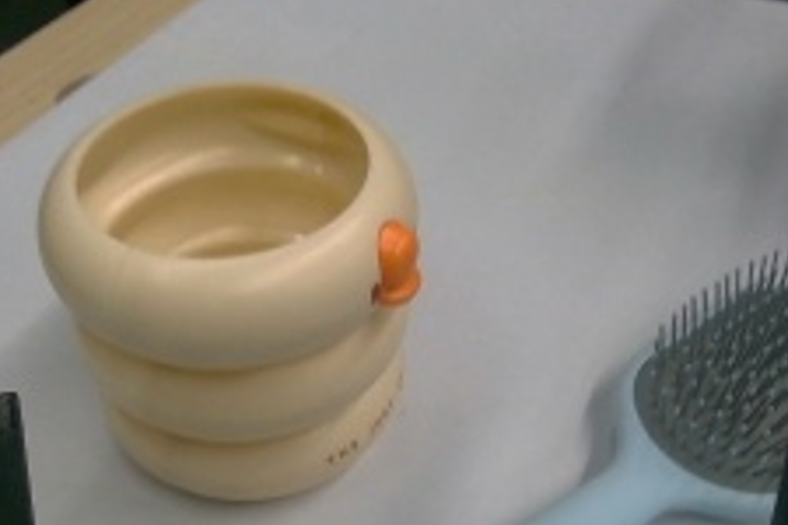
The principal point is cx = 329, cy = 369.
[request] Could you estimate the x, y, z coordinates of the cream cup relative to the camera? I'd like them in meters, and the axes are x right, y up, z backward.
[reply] (-0.023, 0.020, -0.175)
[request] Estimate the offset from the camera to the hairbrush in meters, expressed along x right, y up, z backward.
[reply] (0.118, -0.017, -0.233)
